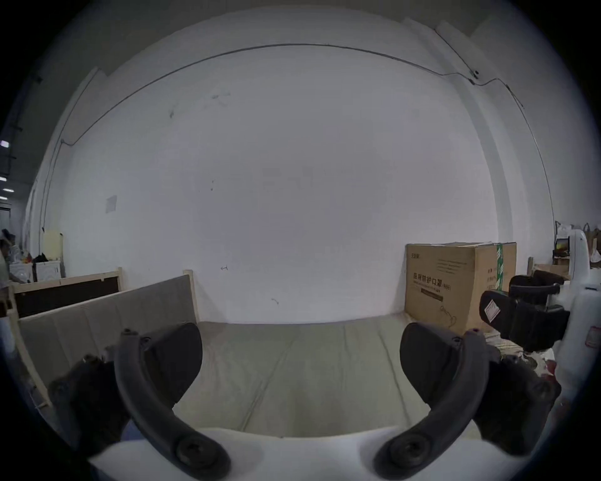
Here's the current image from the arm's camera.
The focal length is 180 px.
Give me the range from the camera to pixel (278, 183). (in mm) 1111mm from the camera.
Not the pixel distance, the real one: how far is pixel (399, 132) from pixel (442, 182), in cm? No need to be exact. It's about 53cm.
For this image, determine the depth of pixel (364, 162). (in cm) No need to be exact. Close to 112cm.
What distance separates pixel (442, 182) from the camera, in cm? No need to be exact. Around 111cm.
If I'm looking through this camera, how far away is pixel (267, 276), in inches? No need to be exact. The camera is 44in from pixel (267, 276).
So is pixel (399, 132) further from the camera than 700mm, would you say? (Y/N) Y
